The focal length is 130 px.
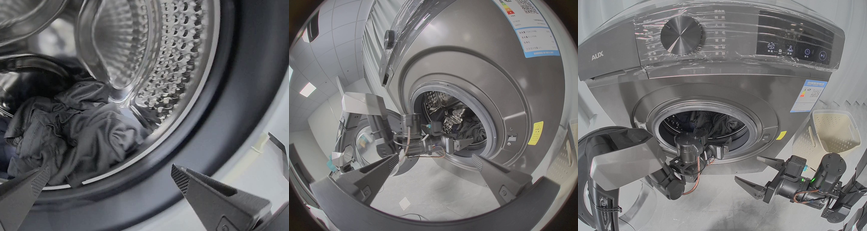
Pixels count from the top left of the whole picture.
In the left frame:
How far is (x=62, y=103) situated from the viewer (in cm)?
19.9

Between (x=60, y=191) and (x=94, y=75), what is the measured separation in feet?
0.804

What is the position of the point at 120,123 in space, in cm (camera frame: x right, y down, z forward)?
(-3.5, 1.3, 19.0)

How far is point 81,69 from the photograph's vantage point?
248 millimetres

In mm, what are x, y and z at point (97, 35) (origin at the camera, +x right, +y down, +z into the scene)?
(-93, -171, 233)

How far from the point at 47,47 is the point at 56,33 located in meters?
0.031

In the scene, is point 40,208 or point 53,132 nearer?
point 40,208

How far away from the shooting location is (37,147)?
138mm

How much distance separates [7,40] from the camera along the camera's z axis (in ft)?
0.411

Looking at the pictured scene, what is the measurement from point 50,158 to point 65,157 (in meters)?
0.020

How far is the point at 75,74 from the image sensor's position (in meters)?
0.245

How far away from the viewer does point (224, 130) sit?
0.127 meters

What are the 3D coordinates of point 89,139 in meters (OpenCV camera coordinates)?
(-0.068, 0.032, 0.153)

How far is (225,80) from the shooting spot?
0.127 meters

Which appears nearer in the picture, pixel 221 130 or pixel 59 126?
pixel 221 130

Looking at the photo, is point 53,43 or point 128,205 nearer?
point 128,205

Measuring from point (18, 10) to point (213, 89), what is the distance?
32.9 centimetres

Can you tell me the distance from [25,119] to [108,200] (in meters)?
0.191

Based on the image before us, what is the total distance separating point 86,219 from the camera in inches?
4.63

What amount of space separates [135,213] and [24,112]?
0.784 feet

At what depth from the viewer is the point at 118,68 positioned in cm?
31.6
